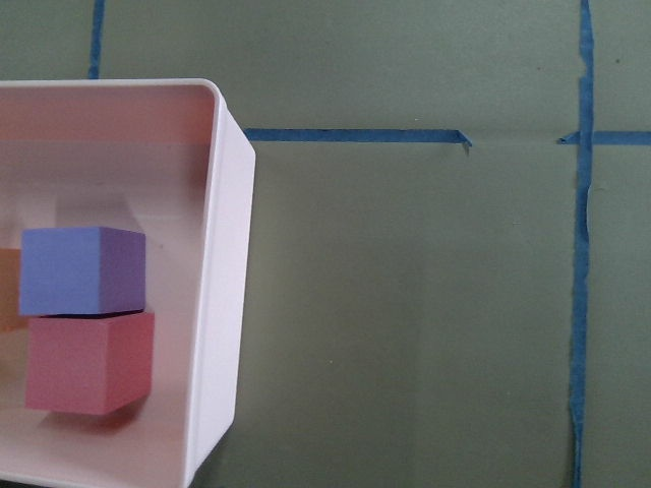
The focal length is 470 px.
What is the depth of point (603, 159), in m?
0.340
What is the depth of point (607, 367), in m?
0.329
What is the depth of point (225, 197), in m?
0.300
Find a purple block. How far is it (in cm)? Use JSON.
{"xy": [77, 269], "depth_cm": 32.3}
